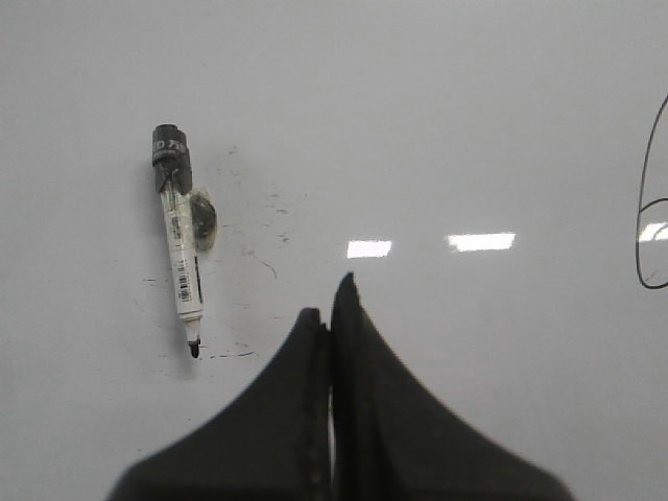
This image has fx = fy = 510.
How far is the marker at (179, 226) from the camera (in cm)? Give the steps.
Real span ≈ 13.8 cm
Opposite edges: (166, 124), (197, 355)
Span in the image = √((197 - 166)² + (355 - 124)²) = 233 px
Depth = focal length · real span / span in the image = 510 · 13.8 / 233 = 30.2 cm
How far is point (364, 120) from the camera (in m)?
0.338
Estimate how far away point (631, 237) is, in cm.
33.4
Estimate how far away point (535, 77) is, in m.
0.346
